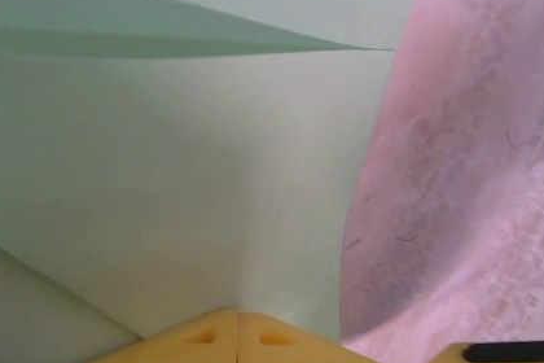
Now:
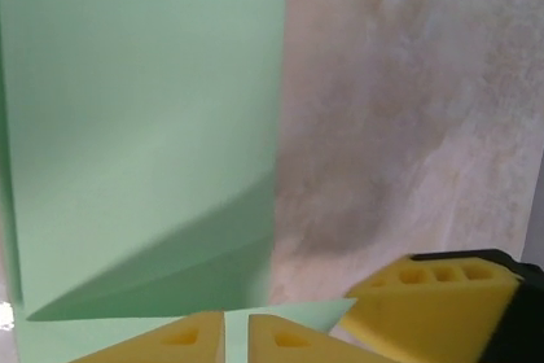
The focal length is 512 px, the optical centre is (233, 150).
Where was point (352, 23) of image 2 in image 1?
out of view
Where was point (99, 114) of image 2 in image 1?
out of view
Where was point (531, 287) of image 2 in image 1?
moved
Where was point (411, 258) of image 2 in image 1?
moved
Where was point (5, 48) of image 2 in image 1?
out of view
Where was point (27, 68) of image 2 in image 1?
out of view
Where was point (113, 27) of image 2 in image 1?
out of view
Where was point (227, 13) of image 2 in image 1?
out of view
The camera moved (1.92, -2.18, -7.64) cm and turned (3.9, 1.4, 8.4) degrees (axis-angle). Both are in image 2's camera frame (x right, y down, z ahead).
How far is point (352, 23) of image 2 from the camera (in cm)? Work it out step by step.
In image 1: out of view, so can't triangulate
Estimated depth ≈ 20.5 cm
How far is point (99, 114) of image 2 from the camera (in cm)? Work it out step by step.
In image 1: out of view, so can't triangulate
Estimated depth ≈ 12.8 cm
